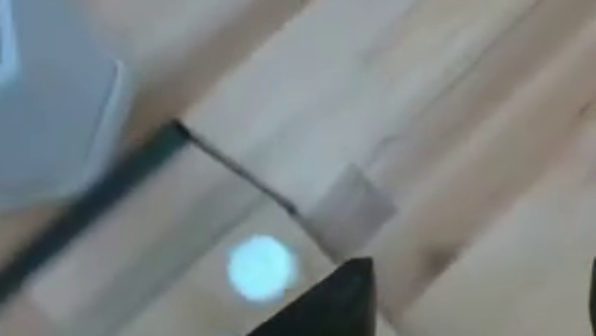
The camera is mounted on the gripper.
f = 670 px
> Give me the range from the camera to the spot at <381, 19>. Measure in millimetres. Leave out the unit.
407
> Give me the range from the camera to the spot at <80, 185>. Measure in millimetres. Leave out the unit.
408
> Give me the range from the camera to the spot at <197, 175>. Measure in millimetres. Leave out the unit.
409
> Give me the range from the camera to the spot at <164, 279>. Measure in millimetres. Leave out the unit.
401
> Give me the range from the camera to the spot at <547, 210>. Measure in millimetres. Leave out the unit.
367
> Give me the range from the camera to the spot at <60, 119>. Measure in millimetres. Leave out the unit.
353
